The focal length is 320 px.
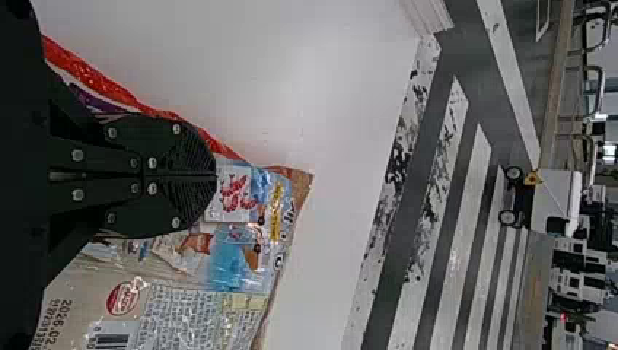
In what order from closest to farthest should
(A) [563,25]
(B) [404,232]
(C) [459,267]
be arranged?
(B) [404,232] < (C) [459,267] < (A) [563,25]

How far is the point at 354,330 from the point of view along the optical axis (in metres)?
1.726

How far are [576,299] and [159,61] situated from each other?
9874mm

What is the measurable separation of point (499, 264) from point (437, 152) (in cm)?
248.2

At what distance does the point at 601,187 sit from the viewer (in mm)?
7141

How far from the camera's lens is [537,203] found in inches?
140.30

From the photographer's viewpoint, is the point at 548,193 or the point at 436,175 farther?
the point at 548,193

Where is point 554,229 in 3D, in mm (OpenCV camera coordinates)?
(2657, 620, 3465)

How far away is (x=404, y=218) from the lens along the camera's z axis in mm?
2057

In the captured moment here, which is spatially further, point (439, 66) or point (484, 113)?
point (484, 113)

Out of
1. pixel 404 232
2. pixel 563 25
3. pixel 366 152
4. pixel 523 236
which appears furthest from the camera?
pixel 563 25

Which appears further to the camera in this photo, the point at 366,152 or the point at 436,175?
the point at 436,175

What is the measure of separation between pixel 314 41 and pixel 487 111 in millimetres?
3422

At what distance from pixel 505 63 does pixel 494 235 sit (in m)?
1.984

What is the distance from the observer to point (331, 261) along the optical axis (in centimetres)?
34.6

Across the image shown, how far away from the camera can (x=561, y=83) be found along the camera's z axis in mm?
5929

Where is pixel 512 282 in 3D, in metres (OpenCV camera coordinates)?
(2.898, 1.588, 4.587)

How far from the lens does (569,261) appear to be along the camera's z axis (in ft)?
23.208

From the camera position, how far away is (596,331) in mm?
9383

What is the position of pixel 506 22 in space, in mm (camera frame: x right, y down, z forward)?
(2128, -1671, 3468)

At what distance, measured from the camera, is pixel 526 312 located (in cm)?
562.2

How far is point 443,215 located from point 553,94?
4999 millimetres

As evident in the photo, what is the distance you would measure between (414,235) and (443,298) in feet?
2.947
